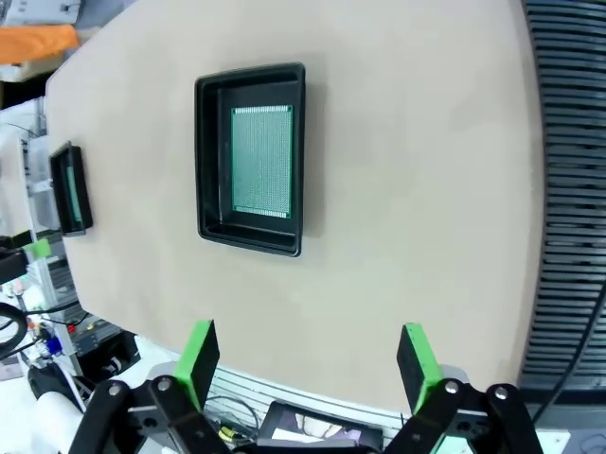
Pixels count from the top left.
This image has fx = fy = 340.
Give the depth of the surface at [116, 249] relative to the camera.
0.566 m
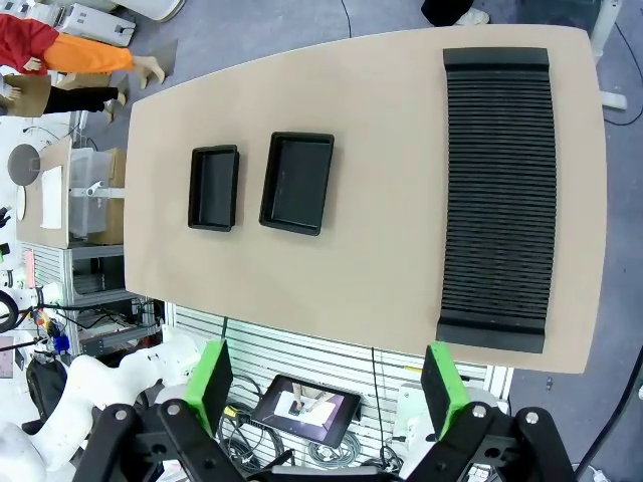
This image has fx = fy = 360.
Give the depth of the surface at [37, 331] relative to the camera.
1.734 m
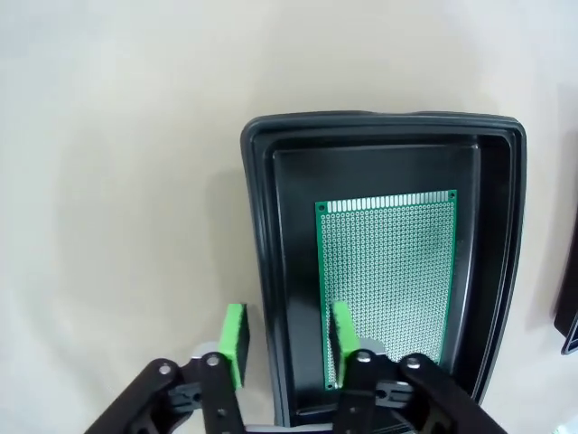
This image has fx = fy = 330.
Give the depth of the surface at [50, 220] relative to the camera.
0.148 m
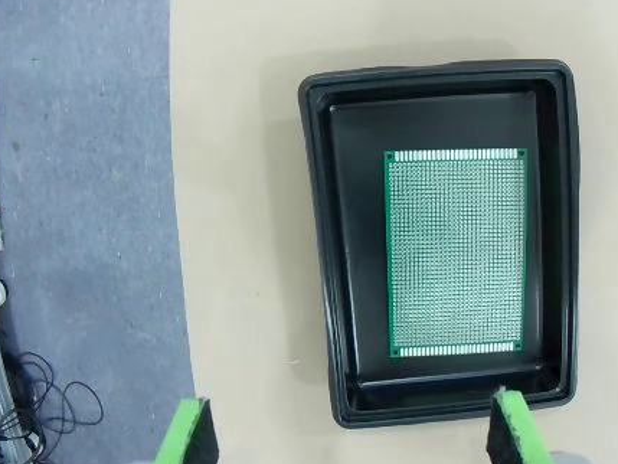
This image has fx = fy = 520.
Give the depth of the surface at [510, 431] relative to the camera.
0.114 m
